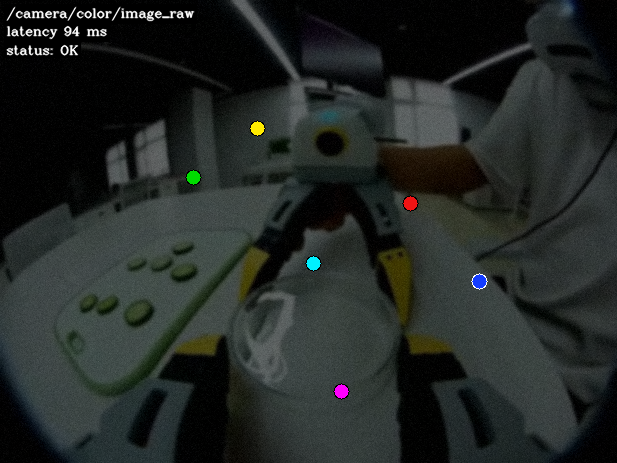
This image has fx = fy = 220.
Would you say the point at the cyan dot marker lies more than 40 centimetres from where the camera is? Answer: no
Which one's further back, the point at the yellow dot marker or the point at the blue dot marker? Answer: the point at the yellow dot marker
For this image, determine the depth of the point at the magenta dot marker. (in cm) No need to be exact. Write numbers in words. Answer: nine centimetres
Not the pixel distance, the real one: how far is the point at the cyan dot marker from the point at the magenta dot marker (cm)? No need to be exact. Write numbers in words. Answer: fourteen centimetres
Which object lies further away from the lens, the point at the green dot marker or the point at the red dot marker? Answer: the point at the green dot marker
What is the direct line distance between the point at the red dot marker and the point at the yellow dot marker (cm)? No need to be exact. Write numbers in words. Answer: four hundred eighty-three centimetres
